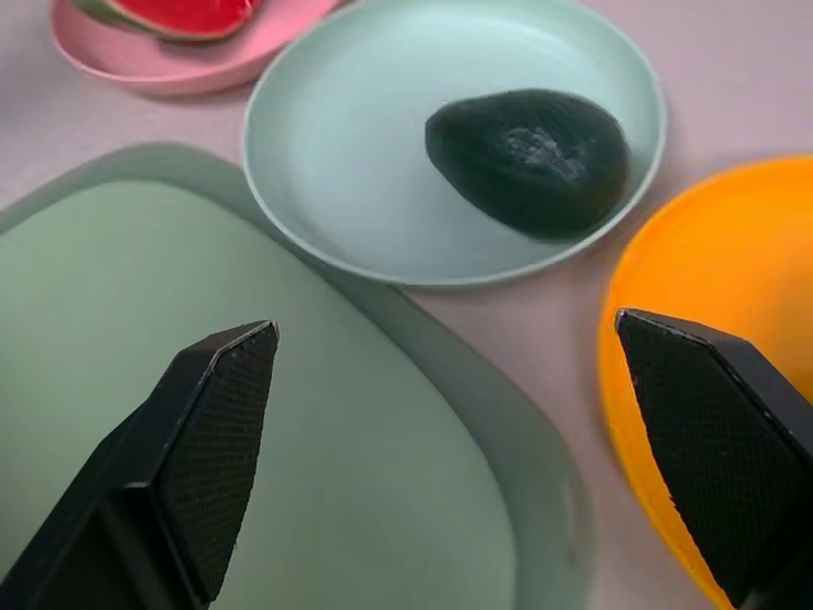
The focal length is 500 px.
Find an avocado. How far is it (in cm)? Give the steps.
Position in the image: (527, 159)
Edge pixels: (433, 164), (629, 164)
Size in the image = 629 - 433 = 196 px
True size ≈ 8.0 cm
Distance from the camera = focal length · true size / size in the image = 500 · 8.0 / 196 = 20.4 cm
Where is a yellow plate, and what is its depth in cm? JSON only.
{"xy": [742, 264], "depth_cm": 20.2}
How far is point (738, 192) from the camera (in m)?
0.208
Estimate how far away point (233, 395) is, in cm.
7.6
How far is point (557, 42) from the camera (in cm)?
26.7
